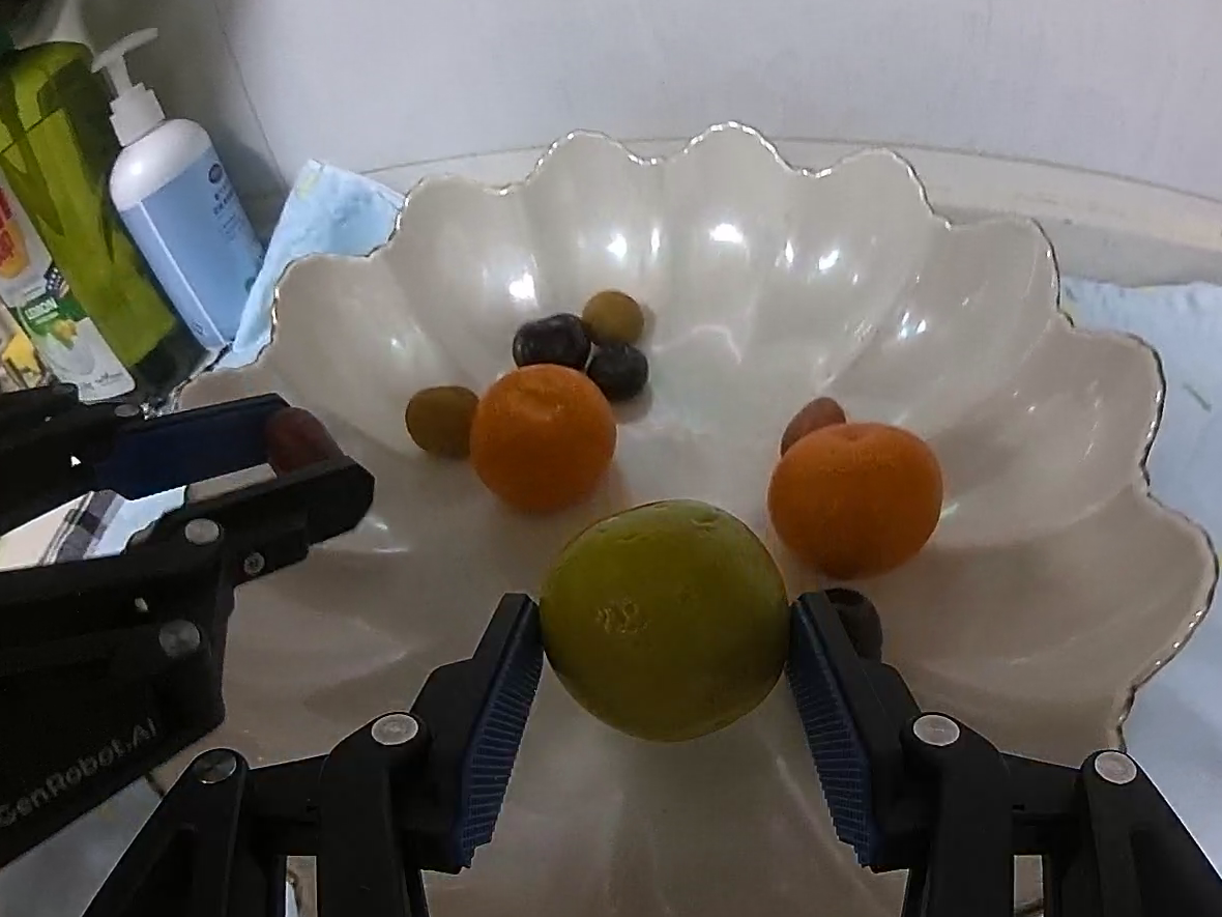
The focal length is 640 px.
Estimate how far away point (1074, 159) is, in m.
0.222
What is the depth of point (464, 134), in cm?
26.3
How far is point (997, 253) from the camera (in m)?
0.181
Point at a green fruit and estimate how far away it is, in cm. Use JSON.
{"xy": [663, 607], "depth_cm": 10.3}
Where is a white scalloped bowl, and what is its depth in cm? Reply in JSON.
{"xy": [680, 897], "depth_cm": 11.1}
